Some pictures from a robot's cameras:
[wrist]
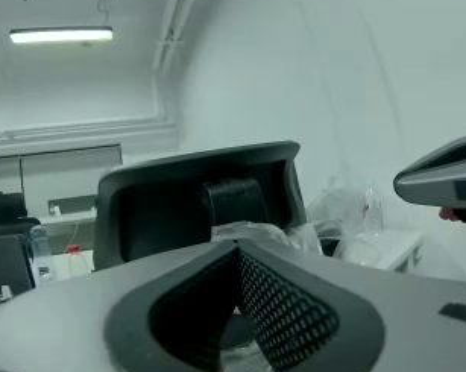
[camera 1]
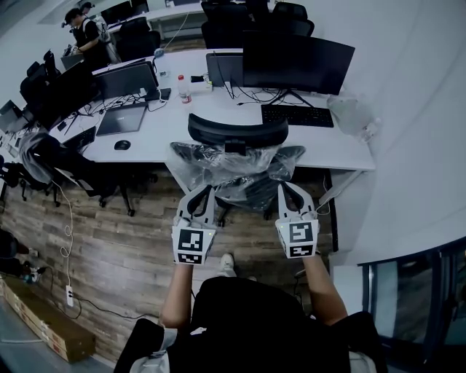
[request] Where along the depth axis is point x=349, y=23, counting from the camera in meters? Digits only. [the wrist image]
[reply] 0.78
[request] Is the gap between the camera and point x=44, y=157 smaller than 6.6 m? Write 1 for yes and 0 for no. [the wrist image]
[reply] 1
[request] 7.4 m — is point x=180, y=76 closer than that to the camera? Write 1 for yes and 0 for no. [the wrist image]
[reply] 1
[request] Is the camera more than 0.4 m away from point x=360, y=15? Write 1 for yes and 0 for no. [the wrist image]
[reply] 1
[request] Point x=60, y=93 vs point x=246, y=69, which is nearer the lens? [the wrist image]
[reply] point x=246, y=69
